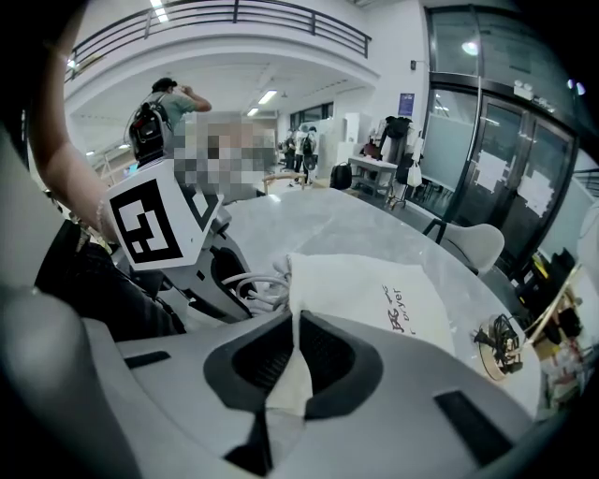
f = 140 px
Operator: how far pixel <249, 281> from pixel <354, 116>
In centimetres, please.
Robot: Straight line: 361.3 cm.
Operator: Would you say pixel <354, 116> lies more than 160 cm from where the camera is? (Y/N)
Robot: Y.
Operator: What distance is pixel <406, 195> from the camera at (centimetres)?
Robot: 246.8 cm or so.
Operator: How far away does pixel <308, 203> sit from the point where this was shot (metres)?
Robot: Its depth is about 0.554 m.
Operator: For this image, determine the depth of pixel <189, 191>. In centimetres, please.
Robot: Roughly 8.2 cm from the viewpoint.
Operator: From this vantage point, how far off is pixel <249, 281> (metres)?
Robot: I'd say 0.184 m.
